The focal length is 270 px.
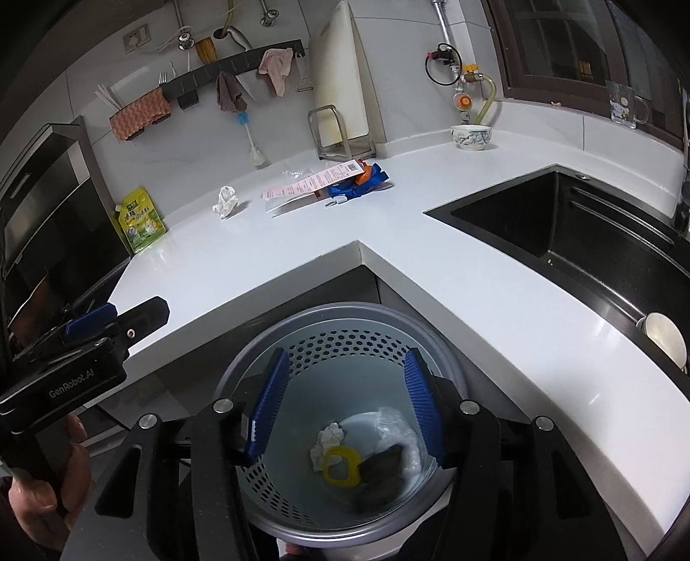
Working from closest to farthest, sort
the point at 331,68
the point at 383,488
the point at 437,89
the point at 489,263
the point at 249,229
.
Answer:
the point at 489,263 → the point at 383,488 → the point at 249,229 → the point at 331,68 → the point at 437,89

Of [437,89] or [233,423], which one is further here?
[437,89]

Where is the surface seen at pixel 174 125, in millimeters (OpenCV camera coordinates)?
(-501, -490, 532)

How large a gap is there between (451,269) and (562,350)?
0.404 feet

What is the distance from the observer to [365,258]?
0.311m

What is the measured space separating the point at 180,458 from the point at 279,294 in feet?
0.806

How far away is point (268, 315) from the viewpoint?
314mm

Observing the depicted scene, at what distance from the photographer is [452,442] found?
65 mm

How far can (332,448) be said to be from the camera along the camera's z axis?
41.0 cm

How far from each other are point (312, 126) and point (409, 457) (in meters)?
0.875

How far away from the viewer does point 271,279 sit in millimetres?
286

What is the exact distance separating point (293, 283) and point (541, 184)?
0.490 metres

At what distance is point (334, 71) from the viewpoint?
1.609ft

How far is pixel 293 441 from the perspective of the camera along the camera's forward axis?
1.233ft

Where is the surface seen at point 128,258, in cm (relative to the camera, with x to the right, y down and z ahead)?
(-64.5, -10.8, 58.6)

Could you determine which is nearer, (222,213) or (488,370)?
(488,370)

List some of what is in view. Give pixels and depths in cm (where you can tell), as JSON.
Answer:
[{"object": "black sink", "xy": [582, 233]}, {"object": "pink receipt", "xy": [315, 181], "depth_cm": 43.8}, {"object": "grey perforated bin", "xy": [259, 475], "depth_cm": 24.4}, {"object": "glass mug", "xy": [623, 104]}, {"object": "yellow ring", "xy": [341, 468]}, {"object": "crumpled tissue", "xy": [225, 201], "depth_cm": 51.8}]

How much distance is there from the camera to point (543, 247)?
471 millimetres
